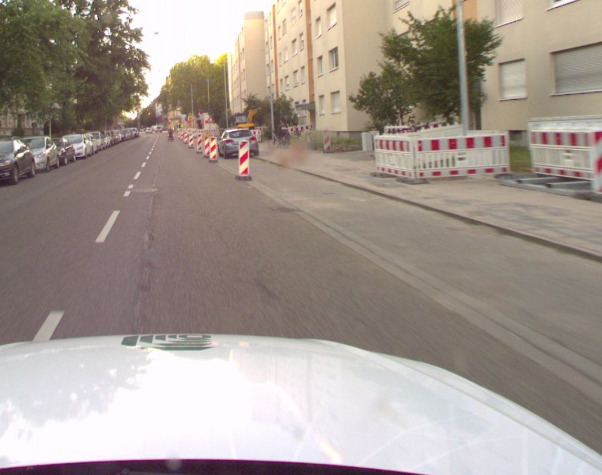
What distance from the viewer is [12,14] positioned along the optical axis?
85.2 feet

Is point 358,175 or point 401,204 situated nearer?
point 401,204

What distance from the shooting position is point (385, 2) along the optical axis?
32827 millimetres

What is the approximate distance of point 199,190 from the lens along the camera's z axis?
1344cm

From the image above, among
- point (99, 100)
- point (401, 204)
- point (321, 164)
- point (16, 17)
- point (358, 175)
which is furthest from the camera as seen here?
point (99, 100)

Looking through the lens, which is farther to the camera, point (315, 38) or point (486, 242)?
point (315, 38)

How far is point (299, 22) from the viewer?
44.9 meters

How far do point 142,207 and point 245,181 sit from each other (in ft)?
19.1

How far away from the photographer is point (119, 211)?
9.86 meters

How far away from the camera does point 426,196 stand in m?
11.3

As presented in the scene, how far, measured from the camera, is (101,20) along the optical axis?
46426 millimetres

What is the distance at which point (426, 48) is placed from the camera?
19.9 m

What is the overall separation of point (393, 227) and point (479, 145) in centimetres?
630

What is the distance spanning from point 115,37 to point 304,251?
4896cm

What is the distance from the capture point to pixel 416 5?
94.8 feet

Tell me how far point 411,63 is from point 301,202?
9794mm

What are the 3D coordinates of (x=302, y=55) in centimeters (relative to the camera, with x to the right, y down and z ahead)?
(14, -1474, 4513)

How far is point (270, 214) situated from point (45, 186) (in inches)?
296

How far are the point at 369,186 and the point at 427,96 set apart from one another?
8.44 meters

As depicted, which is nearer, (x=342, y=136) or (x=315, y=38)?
(x=342, y=136)

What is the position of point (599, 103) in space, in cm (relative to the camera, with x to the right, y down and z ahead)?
(824, -394, 1796)

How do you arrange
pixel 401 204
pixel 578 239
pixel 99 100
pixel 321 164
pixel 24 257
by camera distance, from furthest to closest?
pixel 99 100, pixel 321 164, pixel 401 204, pixel 578 239, pixel 24 257

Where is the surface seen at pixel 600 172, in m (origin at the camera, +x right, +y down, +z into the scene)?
(4.76, -1.18, 10.63)
